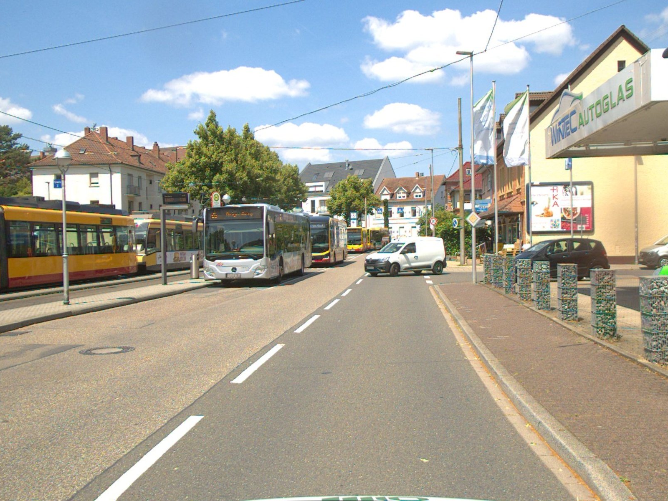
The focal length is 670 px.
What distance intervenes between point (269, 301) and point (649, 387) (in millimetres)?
12596

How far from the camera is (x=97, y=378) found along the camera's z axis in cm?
778

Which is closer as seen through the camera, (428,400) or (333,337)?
(428,400)

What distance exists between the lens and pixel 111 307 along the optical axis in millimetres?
17324

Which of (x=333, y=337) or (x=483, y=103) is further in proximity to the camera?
(x=483, y=103)

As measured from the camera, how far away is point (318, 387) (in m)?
7.18

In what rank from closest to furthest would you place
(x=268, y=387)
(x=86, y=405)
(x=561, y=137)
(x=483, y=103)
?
(x=86, y=405)
(x=268, y=387)
(x=561, y=137)
(x=483, y=103)

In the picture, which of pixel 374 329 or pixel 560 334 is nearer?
pixel 560 334

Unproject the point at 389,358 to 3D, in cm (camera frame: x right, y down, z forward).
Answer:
(76, 141, 924)

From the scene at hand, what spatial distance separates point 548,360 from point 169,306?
37.0ft

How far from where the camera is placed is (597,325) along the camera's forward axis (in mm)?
10169

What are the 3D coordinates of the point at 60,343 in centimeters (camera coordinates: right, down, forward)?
(-437, 142, 1080)

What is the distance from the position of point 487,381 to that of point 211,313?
8663 millimetres

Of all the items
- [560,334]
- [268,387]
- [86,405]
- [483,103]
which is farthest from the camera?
[483,103]

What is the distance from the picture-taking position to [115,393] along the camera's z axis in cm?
691

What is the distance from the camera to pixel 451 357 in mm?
9374

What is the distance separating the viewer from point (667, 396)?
6.29 meters

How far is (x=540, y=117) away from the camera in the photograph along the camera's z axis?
39404 millimetres

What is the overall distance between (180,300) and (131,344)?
8.80 meters

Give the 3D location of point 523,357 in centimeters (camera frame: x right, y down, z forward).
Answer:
(243, 131, 864)

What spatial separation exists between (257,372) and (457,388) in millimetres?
2400

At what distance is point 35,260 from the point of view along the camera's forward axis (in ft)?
81.9

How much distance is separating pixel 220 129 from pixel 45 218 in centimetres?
4585
